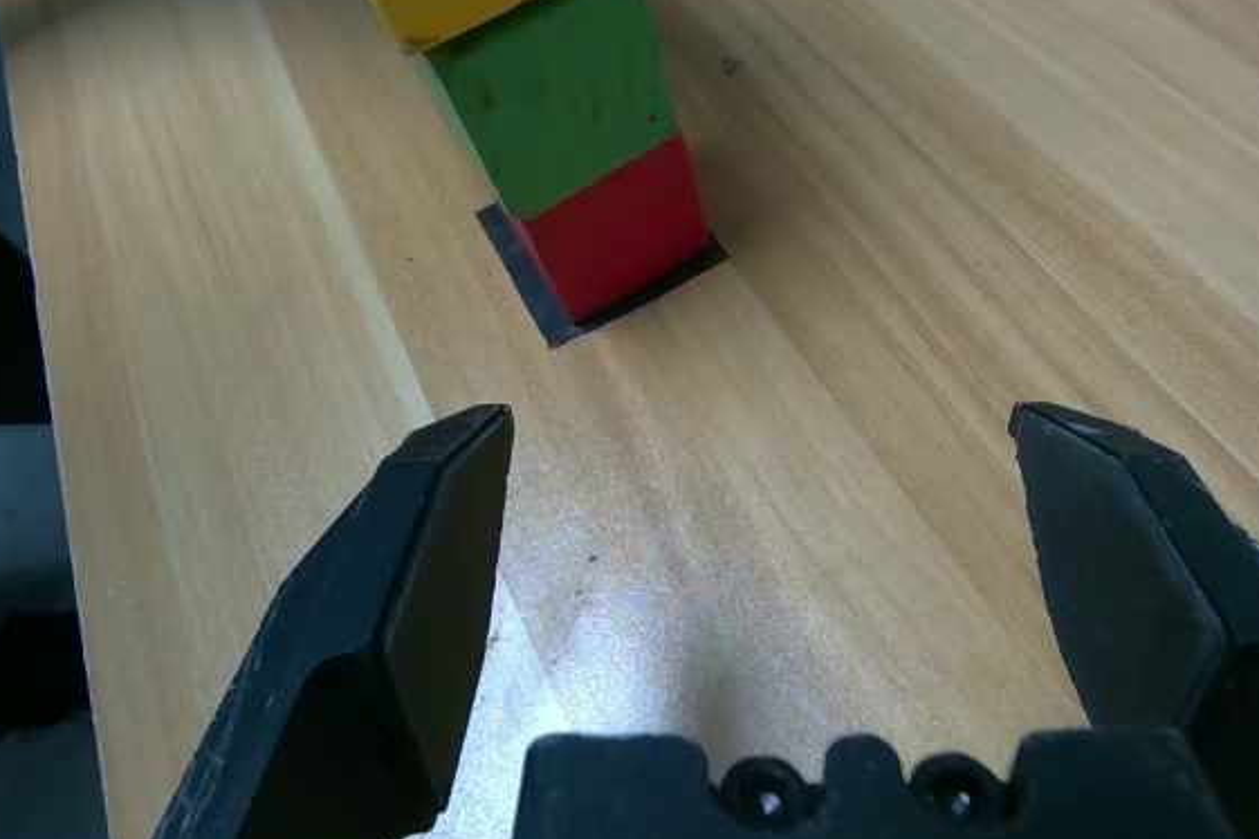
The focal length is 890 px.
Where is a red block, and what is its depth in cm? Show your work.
Pixel: (618, 232)
Opposite edges: (545, 275), (699, 191)
Apparent span = sqrt((699 - 545)^2 + (275 - 191)^2) = 175 px
Physical span ≈ 4.0 cm
Depth = focal length * physical span / apparent span = 890 * 4.0 / 175 = 20.3 cm
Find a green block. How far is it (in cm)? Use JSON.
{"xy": [562, 79], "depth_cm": 15.8}
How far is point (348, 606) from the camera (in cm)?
8.3
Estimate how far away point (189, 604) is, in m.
0.194
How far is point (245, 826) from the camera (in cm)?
6.6
